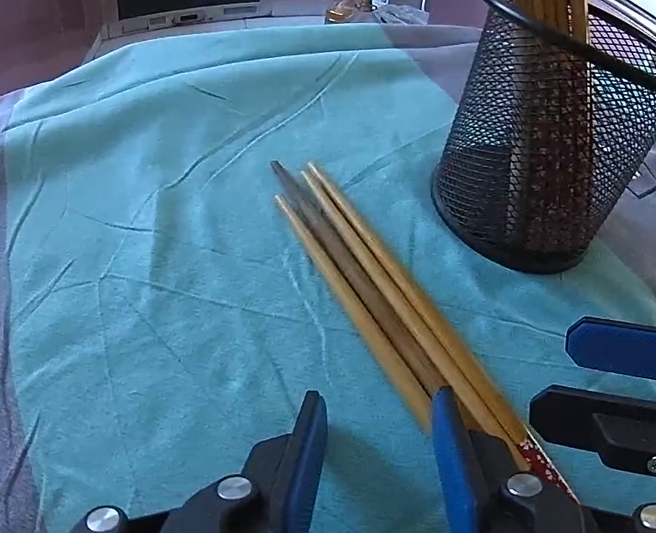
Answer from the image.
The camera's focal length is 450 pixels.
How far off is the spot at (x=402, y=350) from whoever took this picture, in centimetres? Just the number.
14.1
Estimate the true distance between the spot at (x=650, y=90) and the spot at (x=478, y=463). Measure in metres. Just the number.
0.116
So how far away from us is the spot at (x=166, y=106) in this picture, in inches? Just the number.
8.4
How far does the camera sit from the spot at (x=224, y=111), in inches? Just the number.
8.5
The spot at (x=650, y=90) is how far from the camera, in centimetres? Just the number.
10.0
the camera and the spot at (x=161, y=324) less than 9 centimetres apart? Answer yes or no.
No
